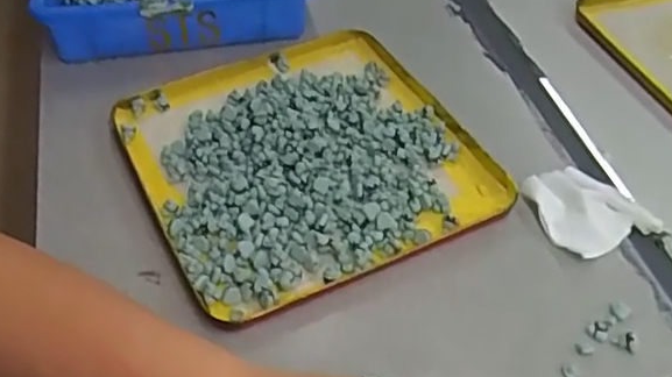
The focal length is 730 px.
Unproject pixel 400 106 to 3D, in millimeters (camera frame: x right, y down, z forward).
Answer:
(53, -68, 609)

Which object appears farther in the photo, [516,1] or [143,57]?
[516,1]

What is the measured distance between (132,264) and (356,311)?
0.160m

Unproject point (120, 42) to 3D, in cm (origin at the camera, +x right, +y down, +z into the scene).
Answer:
(-19.2, -13.0, 64.3)

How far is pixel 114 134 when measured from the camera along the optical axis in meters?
0.584

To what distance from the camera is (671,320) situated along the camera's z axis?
0.478 metres

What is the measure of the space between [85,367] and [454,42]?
0.517 meters

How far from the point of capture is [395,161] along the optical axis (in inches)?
22.23

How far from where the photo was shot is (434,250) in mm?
517

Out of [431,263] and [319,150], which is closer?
[431,263]

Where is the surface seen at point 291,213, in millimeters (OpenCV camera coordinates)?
(-31, 18, 520)

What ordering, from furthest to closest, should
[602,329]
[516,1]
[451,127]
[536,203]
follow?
[516,1], [451,127], [536,203], [602,329]

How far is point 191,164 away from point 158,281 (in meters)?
0.104

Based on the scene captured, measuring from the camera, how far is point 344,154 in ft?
1.847

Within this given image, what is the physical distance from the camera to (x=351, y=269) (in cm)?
49.2

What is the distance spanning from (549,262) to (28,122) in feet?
7.804

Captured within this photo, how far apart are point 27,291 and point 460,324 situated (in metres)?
0.263

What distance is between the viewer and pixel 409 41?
0.831 metres

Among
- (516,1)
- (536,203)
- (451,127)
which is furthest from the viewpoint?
(516,1)

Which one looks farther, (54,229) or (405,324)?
(54,229)

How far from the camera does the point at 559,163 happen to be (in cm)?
58.9

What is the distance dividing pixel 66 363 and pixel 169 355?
57 millimetres

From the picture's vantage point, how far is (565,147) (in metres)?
0.602
